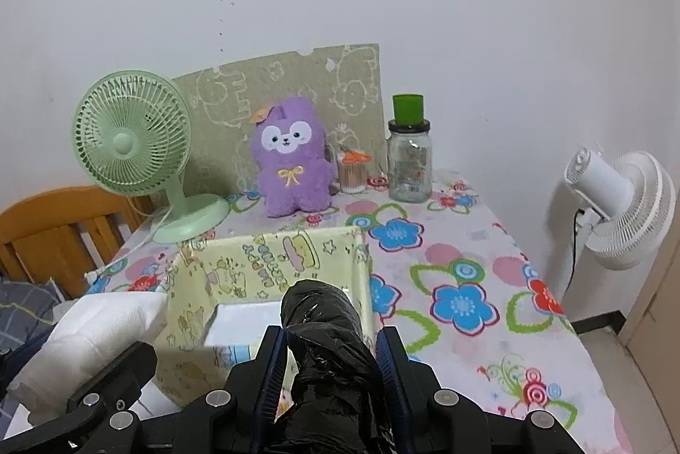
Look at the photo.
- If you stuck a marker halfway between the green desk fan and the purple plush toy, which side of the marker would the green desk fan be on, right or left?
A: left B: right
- A
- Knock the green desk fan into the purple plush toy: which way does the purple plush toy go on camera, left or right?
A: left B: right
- B
